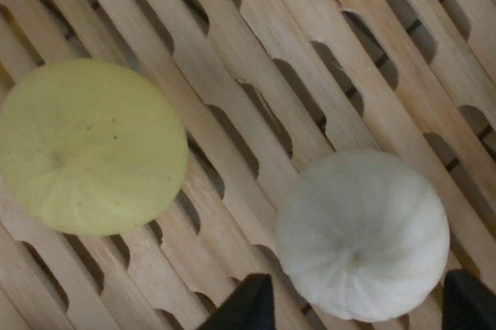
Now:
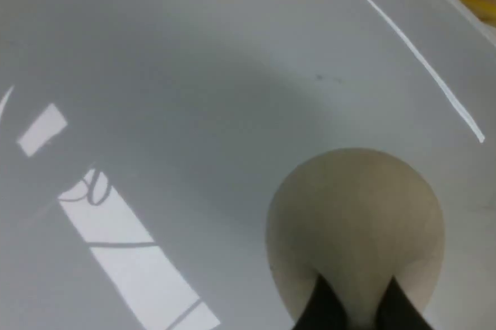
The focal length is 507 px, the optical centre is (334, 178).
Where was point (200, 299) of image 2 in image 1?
out of view
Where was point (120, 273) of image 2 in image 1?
out of view
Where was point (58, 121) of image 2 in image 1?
out of view
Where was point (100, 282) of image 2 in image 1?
out of view
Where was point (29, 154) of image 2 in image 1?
out of view
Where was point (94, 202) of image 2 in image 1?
out of view
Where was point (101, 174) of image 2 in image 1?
out of view
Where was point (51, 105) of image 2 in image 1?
out of view
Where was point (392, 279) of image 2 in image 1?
on the gripper
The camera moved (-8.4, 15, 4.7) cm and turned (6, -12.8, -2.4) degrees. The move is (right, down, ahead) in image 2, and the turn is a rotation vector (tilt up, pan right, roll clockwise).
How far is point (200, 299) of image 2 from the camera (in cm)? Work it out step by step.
Match in image 1: out of view, so can't triangulate
Depth by eye ~ 18.5 cm
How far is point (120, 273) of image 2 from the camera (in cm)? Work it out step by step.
Match in image 1: out of view, so can't triangulate
Depth by eye ~ 19.4 cm
